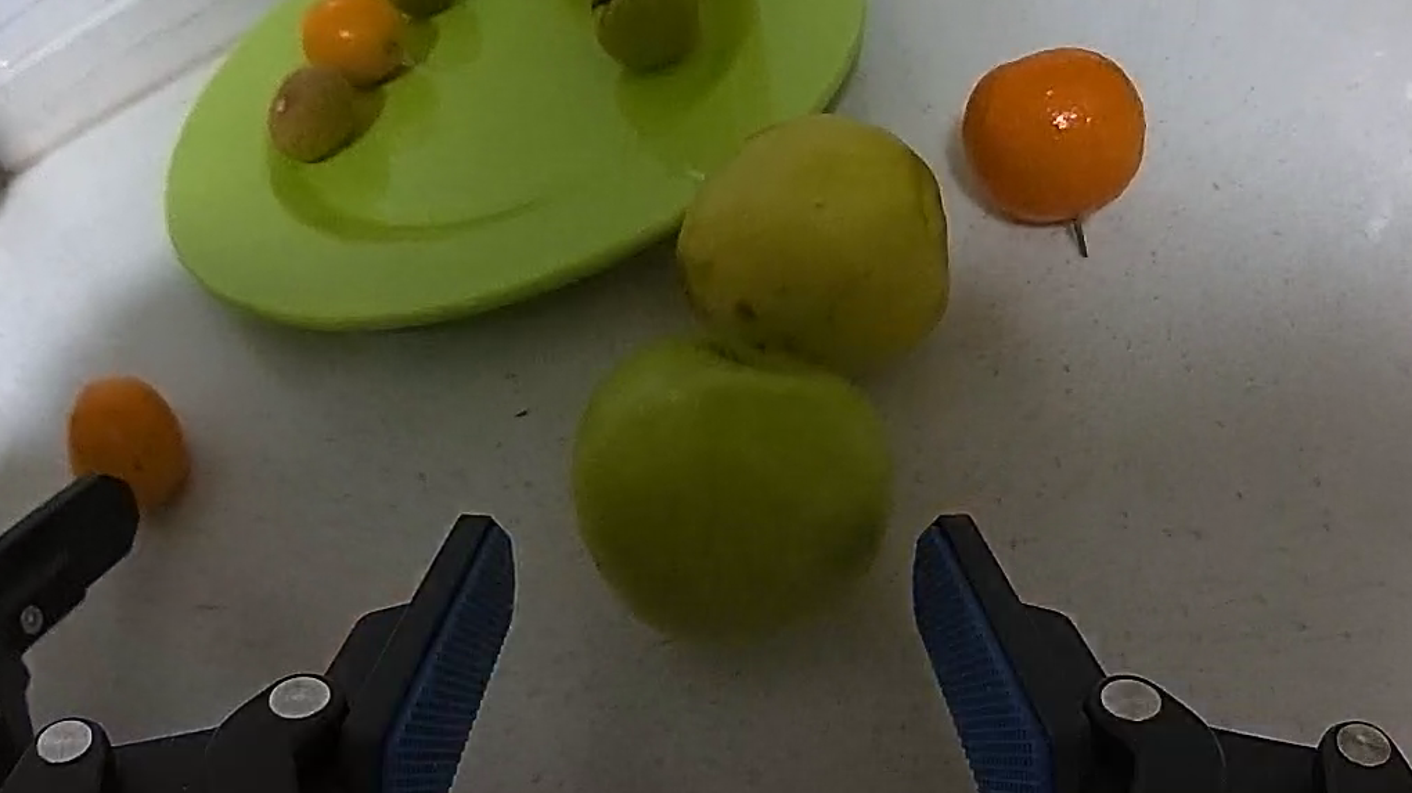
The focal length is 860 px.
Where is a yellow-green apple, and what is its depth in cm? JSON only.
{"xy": [813, 244], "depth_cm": 13.8}
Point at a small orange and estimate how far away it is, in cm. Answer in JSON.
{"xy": [128, 440], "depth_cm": 15.8}
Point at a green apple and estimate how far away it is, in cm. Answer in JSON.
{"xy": [732, 486], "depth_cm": 11.1}
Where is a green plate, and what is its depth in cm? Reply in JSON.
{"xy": [494, 237], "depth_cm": 19.0}
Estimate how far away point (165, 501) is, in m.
0.174
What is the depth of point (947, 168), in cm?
20.0
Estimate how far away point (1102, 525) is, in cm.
13.9
